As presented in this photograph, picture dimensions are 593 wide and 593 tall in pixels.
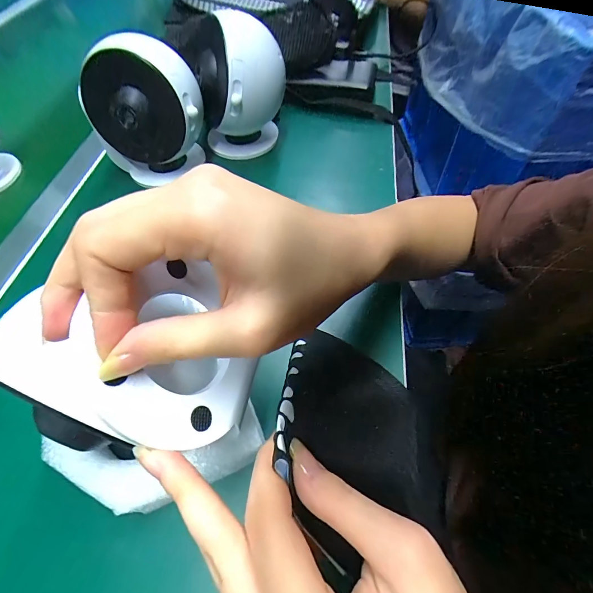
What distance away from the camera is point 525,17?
0.298 m

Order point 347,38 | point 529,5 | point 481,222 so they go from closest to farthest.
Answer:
point 481,222 → point 529,5 → point 347,38

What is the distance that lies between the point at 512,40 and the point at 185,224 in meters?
0.387

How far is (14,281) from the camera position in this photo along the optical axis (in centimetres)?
31.9

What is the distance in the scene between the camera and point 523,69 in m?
0.298

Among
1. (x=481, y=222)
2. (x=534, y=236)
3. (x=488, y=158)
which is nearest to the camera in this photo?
(x=534, y=236)

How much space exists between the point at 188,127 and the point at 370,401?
31.2 cm

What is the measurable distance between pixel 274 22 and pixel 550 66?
0.450m

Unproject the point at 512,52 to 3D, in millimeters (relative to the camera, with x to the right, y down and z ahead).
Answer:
(203, -231, 305)

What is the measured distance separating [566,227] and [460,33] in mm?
356

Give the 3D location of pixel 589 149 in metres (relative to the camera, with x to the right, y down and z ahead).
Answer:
(0.269, -0.135, 0.300)

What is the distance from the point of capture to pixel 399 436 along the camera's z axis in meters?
0.302

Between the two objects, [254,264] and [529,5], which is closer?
[254,264]

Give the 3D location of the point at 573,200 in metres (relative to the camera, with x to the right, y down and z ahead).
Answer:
(0.166, -0.058, 0.197)

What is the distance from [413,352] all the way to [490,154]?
0.257 m

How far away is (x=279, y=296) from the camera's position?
0.341ft

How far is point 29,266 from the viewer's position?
0.331 metres

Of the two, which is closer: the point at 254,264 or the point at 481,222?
the point at 254,264

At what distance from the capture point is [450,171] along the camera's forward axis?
49.0 centimetres

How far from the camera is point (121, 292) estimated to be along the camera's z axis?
10.4 cm

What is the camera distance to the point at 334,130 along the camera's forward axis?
1.381ft

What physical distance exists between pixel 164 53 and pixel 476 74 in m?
0.346

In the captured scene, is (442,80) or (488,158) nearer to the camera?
(488,158)
